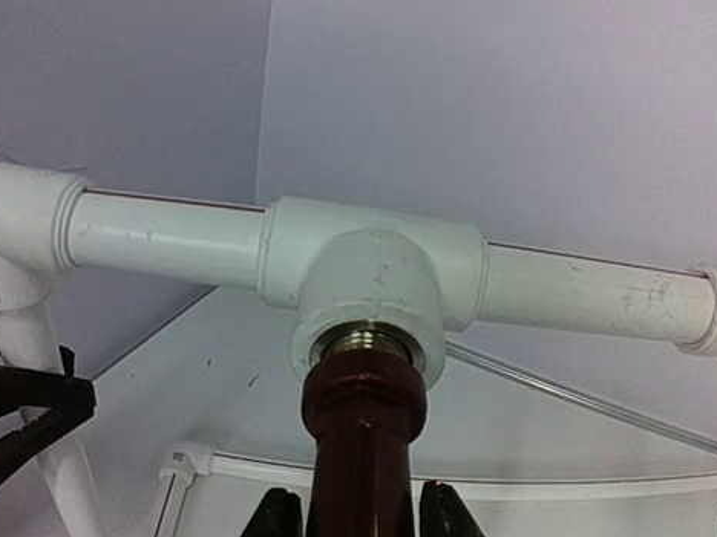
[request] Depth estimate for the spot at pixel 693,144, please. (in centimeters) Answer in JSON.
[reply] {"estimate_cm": 50.2}
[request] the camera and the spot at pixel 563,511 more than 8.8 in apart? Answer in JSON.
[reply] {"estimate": true}
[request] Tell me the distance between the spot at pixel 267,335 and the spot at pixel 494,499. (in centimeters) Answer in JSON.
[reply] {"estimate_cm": 36.0}
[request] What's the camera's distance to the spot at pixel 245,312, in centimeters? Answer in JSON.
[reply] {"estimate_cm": 73.5}
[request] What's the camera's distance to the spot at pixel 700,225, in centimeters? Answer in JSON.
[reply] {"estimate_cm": 53.5}
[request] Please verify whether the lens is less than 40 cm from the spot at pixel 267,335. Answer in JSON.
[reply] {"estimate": false}
